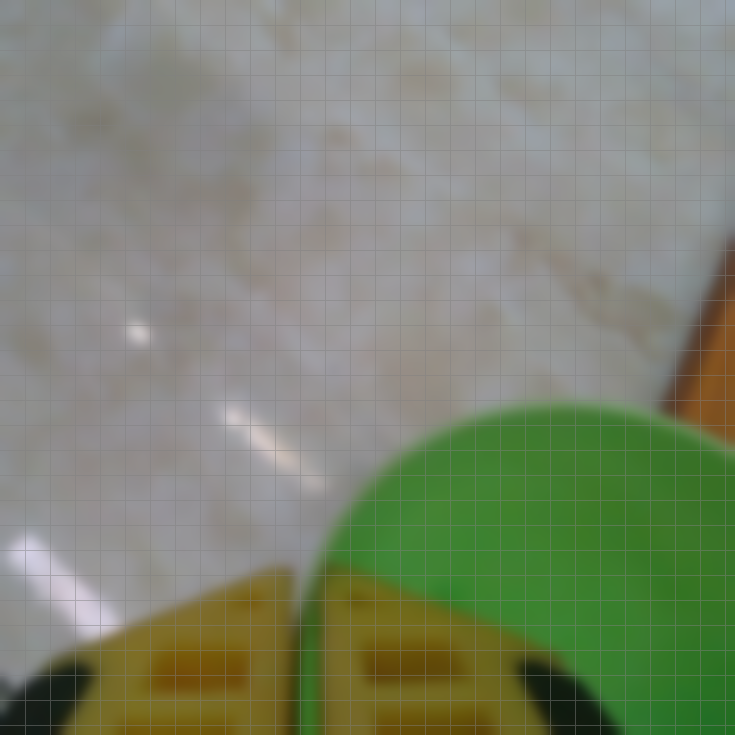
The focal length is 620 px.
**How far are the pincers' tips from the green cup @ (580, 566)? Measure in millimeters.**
About 67 millimeters.

